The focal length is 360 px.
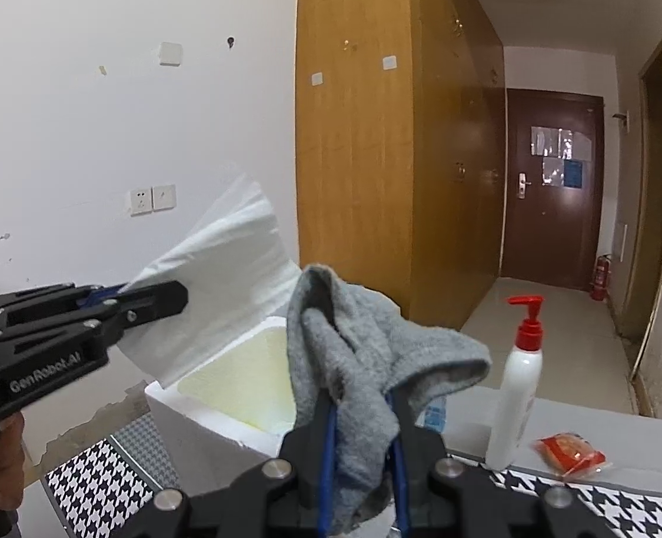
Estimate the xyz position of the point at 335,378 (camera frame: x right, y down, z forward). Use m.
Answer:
(0.001, 0.033, 0.105)

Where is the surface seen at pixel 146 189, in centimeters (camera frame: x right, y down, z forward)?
(-61.7, -27.7, 107.7)

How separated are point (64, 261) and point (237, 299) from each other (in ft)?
3.273

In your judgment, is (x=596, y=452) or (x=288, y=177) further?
(x=288, y=177)

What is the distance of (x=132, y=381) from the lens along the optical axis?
3.572ft

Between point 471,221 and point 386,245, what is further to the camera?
point 471,221

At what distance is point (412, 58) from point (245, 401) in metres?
1.385

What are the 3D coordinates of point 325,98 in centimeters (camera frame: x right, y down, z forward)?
(-3.6, -76.7, 149.4)

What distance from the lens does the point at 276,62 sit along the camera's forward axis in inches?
56.83

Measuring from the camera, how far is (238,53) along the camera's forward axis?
1.264m

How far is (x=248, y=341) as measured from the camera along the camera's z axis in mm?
330

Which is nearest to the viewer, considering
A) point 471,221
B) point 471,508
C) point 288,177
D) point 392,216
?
point 471,508

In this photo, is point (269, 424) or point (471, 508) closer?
point (471, 508)

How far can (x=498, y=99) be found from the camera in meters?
2.812

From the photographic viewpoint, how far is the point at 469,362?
118 millimetres

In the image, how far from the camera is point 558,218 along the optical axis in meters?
3.108

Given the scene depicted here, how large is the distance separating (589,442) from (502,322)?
2.345m

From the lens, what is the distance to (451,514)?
0.200ft

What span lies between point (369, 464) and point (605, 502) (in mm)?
367

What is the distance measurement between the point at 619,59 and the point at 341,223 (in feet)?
10.515

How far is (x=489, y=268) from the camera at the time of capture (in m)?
3.072

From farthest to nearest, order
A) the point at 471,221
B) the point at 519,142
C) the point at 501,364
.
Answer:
the point at 519,142
the point at 471,221
the point at 501,364

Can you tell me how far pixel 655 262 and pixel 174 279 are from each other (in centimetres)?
282.6
